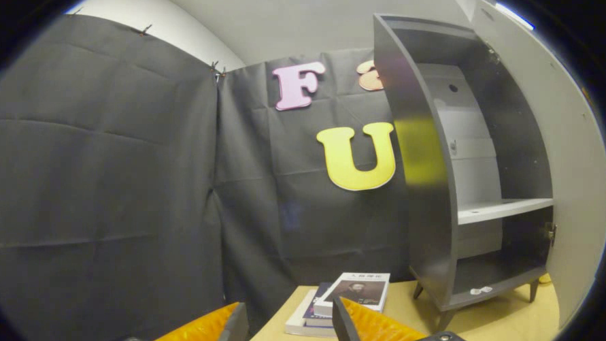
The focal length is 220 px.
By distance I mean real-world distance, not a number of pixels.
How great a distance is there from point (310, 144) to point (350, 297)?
0.71m

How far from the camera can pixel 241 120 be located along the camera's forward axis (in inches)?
41.81

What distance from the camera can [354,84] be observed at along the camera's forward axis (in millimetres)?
1001

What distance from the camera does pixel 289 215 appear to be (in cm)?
89.9

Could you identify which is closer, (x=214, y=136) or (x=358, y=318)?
(x=358, y=318)

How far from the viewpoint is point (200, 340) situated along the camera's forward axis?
2.63 inches

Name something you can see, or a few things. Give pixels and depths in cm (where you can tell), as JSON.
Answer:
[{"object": "dark grey cabinet", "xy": [431, 175], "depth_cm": 42.1}, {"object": "white shelf", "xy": [503, 209]}, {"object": "door", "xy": [571, 154]}]

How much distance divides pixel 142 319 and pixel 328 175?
96.3 centimetres

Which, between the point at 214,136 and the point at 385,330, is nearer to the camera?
the point at 385,330

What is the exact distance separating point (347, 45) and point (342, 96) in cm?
173.4

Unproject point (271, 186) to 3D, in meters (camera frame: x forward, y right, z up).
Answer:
(0.939, -0.136, -0.080)

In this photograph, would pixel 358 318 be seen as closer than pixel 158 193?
Yes

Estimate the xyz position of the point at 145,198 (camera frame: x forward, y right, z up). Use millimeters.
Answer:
(613, -549, -93)

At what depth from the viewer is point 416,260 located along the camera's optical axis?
53.2 centimetres

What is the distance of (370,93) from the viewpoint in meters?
0.97

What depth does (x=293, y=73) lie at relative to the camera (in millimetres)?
1088

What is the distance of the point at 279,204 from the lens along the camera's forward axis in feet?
3.01

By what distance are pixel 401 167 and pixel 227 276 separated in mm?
951
